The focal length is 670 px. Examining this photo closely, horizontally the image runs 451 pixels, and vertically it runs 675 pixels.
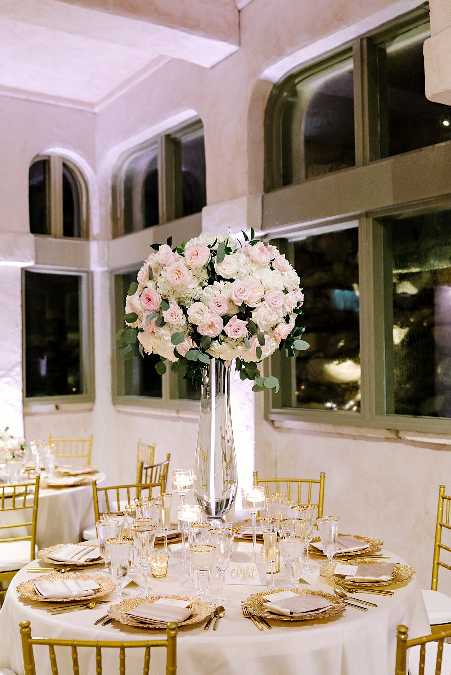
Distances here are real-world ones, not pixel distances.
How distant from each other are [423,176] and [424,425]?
141 centimetres

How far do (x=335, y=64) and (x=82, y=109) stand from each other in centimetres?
319

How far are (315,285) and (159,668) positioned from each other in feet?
11.3

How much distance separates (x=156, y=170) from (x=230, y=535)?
17.0 ft

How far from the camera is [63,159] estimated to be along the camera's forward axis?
22.8ft

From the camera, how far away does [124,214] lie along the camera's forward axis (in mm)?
7021

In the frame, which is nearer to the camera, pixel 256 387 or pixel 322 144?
pixel 256 387

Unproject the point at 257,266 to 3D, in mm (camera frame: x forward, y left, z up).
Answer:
(2427, -117, 258)

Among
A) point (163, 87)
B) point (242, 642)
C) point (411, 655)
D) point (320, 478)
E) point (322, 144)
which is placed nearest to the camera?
point (242, 642)

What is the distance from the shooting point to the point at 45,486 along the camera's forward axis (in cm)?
418

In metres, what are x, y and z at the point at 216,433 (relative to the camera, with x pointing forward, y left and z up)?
(2.47, 0.03, -0.36)

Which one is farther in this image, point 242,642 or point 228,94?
point 228,94

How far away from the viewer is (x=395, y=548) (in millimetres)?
3993

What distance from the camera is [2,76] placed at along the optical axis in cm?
615

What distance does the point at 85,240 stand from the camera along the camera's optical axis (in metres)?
6.98

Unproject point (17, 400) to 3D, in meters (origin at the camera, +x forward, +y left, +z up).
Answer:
(6.38, 1.99, -0.60)

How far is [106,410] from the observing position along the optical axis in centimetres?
691

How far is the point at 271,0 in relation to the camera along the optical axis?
468 cm

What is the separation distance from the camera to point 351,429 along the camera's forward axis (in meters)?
4.27

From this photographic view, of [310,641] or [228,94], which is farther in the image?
[228,94]

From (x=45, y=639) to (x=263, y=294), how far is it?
134cm

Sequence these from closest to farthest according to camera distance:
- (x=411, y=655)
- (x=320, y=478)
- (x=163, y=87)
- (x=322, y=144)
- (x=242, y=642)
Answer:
(x=242, y=642) < (x=411, y=655) < (x=320, y=478) < (x=322, y=144) < (x=163, y=87)

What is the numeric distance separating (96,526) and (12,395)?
15.0ft
